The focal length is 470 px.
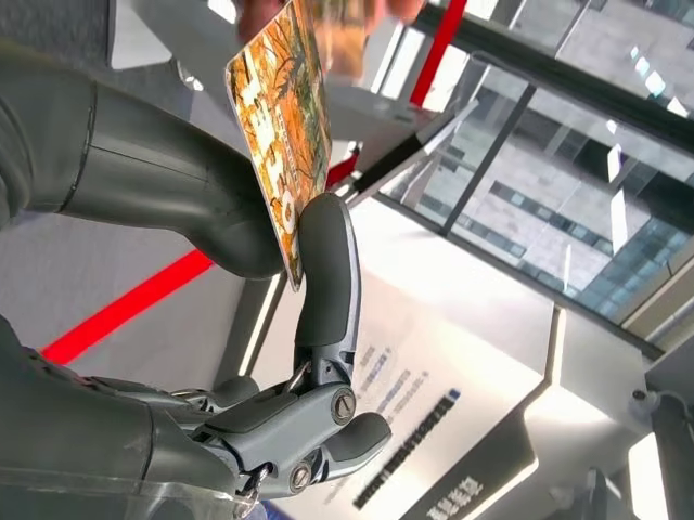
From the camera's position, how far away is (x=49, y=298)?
1882 millimetres

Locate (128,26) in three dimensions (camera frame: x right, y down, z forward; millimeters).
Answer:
(-657, -704, 1349)

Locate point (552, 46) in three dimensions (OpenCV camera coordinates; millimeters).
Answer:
(1366, -1435, 3264)

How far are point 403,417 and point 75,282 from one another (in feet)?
6.596

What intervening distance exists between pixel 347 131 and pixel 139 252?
1.556 meters

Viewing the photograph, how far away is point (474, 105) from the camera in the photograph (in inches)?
133.38

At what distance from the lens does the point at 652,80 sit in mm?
3139

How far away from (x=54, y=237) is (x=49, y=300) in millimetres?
361

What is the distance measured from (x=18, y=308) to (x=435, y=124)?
173.0 cm

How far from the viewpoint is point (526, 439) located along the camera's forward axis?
2.624m

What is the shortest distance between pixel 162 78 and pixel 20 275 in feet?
3.007

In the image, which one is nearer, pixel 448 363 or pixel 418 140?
pixel 418 140

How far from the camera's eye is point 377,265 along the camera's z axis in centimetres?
299.1

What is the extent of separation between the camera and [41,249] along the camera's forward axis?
167.0 centimetres

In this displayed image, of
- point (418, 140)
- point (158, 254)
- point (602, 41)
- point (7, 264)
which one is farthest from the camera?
point (602, 41)

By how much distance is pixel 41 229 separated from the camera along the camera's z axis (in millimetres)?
1610

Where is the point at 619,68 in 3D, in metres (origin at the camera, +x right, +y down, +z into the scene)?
(1.763, -1.246, 3.207)

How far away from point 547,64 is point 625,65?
773 mm

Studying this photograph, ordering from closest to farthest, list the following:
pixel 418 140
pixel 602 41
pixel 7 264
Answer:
pixel 418 140
pixel 7 264
pixel 602 41

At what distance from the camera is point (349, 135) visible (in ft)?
3.811

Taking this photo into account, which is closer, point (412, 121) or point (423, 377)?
point (412, 121)

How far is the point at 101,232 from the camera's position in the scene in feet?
6.287
